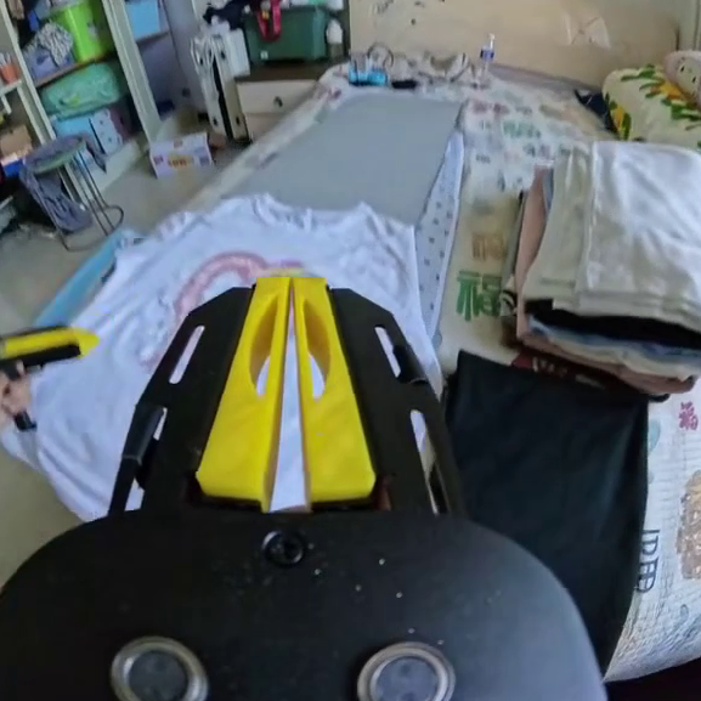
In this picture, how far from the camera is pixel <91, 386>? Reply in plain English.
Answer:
The camera sees pixel <91, 386> at a depth of 588 millimetres.
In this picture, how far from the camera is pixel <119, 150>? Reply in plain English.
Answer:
The camera sees pixel <119, 150> at a depth of 2395 millimetres.
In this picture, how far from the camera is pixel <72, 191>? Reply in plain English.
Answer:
The camera sees pixel <72, 191> at a depth of 1990 millimetres.
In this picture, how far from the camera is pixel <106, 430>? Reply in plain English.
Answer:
The camera sees pixel <106, 430> at a depth of 537 millimetres.
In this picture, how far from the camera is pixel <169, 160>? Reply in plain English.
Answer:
The camera sees pixel <169, 160> at a depth of 2347 millimetres.
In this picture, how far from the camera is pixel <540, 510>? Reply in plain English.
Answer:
The camera sees pixel <540, 510> at a depth of 467 millimetres.
